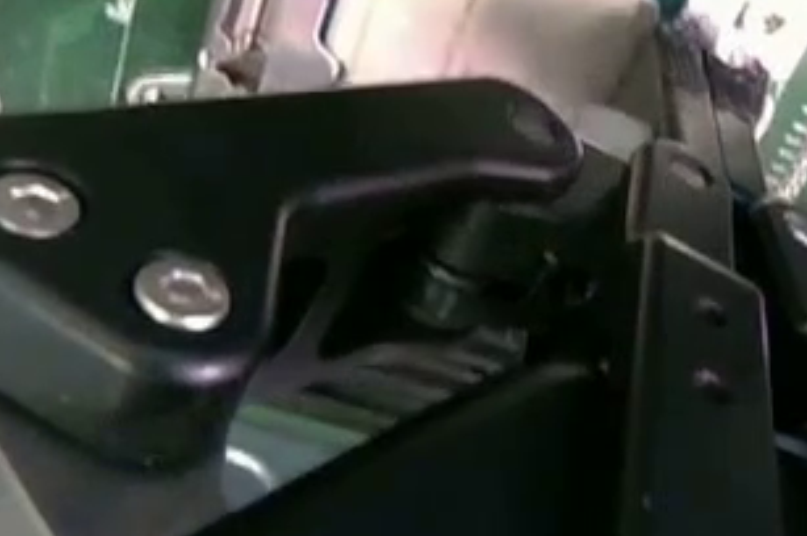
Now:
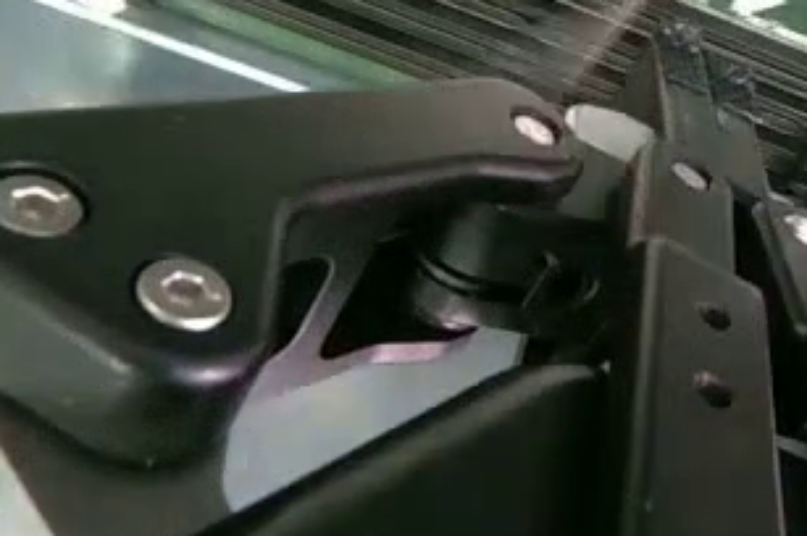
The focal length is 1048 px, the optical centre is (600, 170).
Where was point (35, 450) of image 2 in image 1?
on the gripper
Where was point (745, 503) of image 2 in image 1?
on the gripper
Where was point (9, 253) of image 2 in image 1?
on the gripper
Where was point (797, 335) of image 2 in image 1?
on the gripper
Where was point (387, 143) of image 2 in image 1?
on the gripper
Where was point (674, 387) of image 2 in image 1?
on the gripper
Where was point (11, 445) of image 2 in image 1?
on the gripper
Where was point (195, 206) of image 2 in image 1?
on the gripper
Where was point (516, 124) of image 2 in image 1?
on the gripper
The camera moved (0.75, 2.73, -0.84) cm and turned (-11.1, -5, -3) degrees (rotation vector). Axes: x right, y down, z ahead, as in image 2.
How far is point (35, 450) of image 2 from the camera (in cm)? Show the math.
In image 1: it moves with the camera, so can't triangulate
Estimated depth ≈ 6.8 cm
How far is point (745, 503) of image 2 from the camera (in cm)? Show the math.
In image 1: it moves with the camera, so can't triangulate
Estimated depth ≈ 7.2 cm
